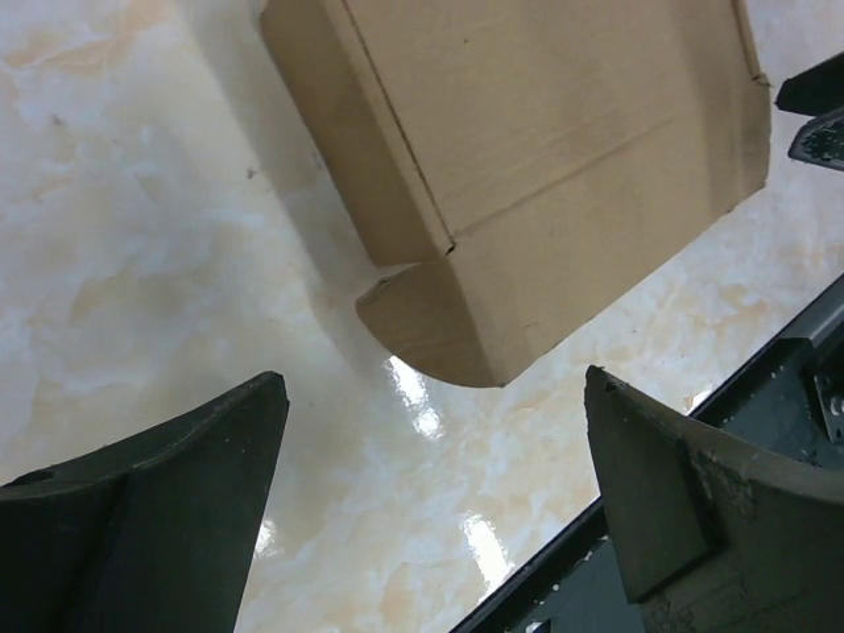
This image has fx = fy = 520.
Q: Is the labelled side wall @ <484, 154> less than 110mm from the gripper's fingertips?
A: I can't find the labelled side wall in this picture.
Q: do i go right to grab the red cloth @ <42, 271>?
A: I don't see any red cloth in this image.
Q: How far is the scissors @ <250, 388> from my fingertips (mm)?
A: I can't spot any scissors.
Q: Forward gap along the tool axis between gripper tips and the box @ <528, 145> (mm)?
A: approximately 65mm
